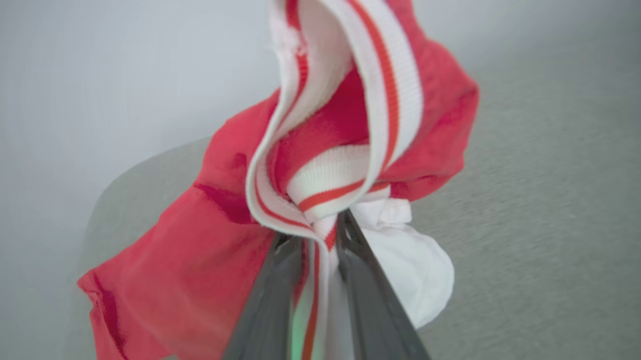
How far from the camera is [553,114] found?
9.97 inches

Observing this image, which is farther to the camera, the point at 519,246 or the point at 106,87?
the point at 106,87

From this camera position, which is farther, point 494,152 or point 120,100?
point 120,100

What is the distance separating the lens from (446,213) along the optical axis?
0.690 ft

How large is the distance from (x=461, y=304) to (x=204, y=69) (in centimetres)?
40.6

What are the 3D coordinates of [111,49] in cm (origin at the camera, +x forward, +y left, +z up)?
(30.7, 26.9, 15.8)

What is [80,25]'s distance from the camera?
0.277 meters

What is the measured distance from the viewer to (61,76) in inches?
12.50

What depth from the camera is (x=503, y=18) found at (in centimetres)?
36.1

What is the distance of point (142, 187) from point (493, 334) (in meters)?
0.377

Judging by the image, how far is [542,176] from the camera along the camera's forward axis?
21.5 cm

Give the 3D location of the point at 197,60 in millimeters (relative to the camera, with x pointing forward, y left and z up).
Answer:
(341, 171, 156)

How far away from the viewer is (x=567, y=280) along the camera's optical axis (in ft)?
0.555

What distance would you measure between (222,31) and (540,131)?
387mm

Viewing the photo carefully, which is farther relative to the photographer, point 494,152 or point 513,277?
point 494,152

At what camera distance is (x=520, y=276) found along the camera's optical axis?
17.6 cm

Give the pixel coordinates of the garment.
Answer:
[201, 259]

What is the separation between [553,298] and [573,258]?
37 mm
